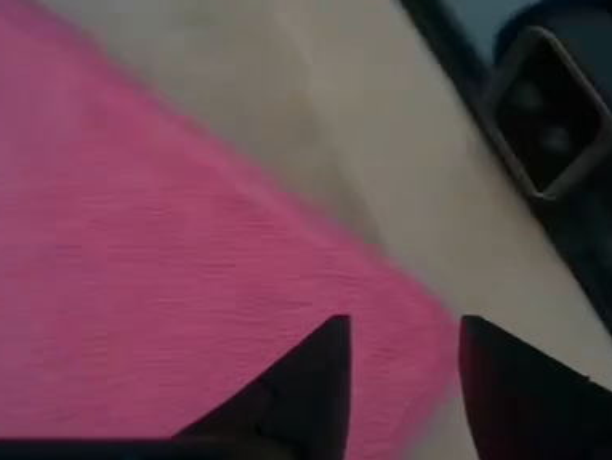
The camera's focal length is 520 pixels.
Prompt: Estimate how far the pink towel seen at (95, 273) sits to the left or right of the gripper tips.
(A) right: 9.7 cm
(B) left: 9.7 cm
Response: B

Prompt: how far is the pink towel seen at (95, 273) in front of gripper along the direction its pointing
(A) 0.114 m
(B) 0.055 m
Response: B

